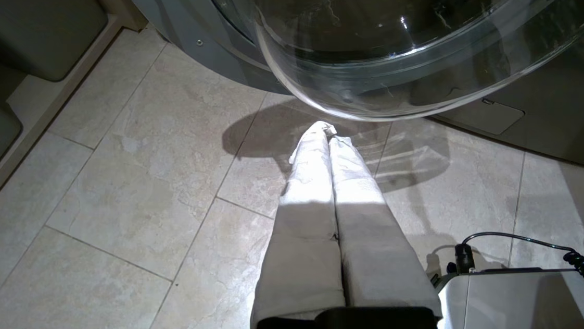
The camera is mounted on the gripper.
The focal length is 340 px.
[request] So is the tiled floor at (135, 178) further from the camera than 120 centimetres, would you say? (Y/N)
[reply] N
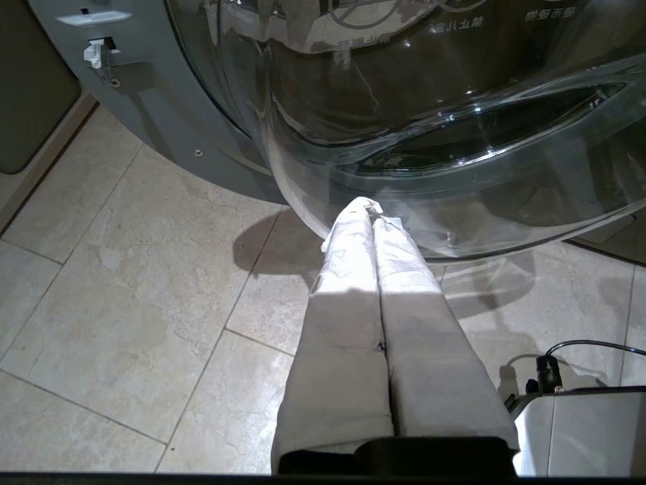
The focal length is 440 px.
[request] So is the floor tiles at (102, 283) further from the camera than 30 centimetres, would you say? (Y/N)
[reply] Y
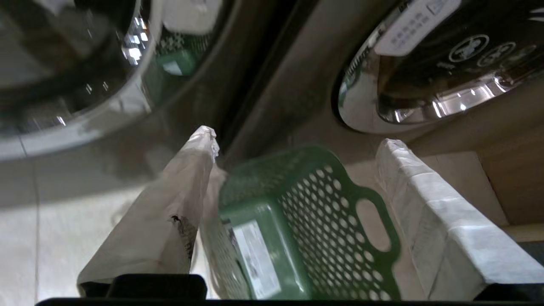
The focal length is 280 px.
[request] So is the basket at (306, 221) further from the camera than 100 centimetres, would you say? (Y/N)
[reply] N
